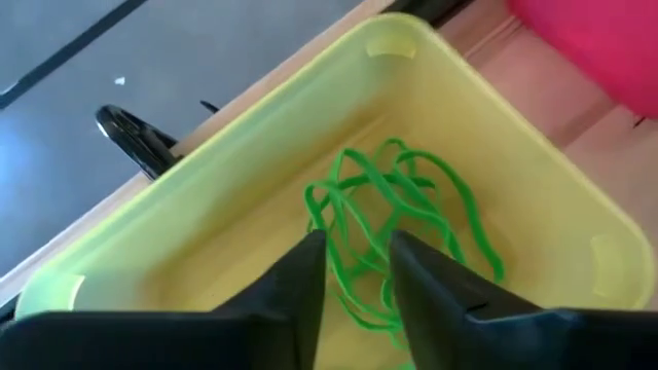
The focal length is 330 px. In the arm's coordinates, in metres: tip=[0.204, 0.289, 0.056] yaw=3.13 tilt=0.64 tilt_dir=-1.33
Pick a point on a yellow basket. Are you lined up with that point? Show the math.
Yellow basket: pixel (188, 243)
Going straight down, the gripper lands at: (374, 257)
Gap right in the image ~ -0.094 m
Gap up in the image ~ 0.007 m
Image right, in the arm's axes = (cos(yaw), sin(yaw)) = (cos(3.13), sin(3.13)) = (-1.000, 0.012)
Image up, in the arm's axes = (-sin(yaw), cos(yaw)) = (-0.012, -1.000)
Move = gap right * image right + gap up * image up = -0.094 * (-1.000, 0.012) + 0.007 * (-0.012, -1.000) = (0.094, -0.008) m
Target = tip + move = (0.204, 0.289) + (0.094, -0.008) = (0.298, 0.281) m
Distance to move = sqrt(0.094**2 + (-0.008)**2) = 0.094 m
Lined up (within 0.02 m)? 0.094 >= 0.02, so no
